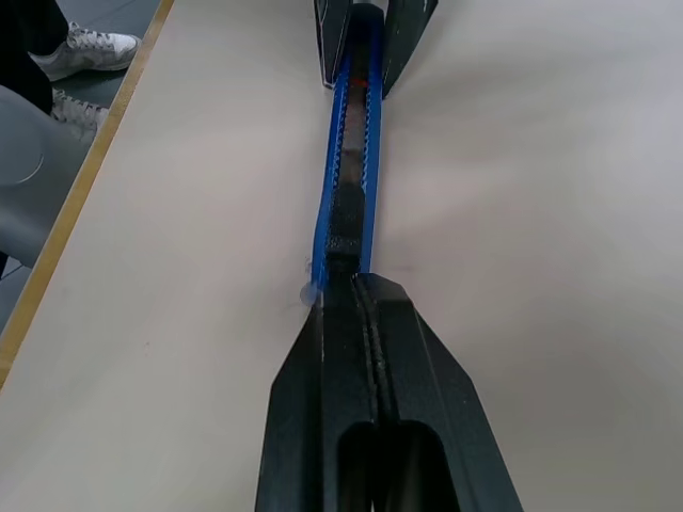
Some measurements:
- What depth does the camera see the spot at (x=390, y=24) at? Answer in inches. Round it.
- around 5 in
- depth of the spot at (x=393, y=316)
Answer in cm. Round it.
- around 7 cm
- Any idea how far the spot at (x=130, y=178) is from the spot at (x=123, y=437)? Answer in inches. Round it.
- around 3 in
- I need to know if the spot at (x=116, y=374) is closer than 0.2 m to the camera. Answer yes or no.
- yes
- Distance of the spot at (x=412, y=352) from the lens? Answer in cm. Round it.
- around 6 cm
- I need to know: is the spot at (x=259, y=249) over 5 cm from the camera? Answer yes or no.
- yes
